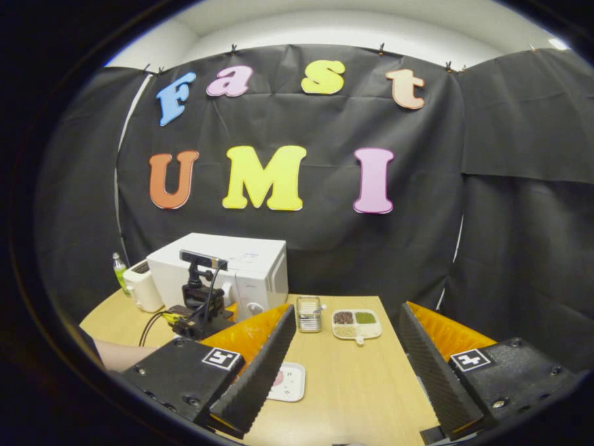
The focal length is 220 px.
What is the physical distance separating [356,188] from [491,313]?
0.850 meters

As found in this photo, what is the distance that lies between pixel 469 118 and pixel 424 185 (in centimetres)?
47.7

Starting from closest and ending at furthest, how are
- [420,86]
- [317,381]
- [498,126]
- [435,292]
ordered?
[317,381] < [498,126] < [420,86] < [435,292]

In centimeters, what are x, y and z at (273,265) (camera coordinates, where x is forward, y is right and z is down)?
(61.4, -7.4, 14.3)

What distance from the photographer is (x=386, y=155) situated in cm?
78.4

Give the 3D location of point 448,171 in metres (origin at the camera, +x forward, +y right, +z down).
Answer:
(0.744, 0.670, -0.277)

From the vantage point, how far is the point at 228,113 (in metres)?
0.829

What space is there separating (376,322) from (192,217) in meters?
0.891

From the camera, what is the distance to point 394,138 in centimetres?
76.0

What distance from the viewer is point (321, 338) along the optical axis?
54.0 centimetres

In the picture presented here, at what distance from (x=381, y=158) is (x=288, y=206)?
1.504ft

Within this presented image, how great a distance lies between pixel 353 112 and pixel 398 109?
0.214 meters

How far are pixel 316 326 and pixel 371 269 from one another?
43.7 centimetres

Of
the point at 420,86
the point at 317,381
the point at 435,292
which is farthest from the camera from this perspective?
the point at 435,292

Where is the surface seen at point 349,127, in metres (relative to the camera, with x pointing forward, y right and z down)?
(0.797, 0.204, -0.467)

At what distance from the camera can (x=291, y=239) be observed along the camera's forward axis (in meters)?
0.909

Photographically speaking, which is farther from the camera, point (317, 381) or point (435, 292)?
point (435, 292)

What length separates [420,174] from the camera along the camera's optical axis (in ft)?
2.558

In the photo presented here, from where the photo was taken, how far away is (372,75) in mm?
723

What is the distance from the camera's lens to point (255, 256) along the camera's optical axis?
653mm

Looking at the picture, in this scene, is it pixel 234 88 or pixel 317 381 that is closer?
pixel 317 381

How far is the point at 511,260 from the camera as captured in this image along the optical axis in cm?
43.8

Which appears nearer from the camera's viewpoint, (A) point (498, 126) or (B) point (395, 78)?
(A) point (498, 126)
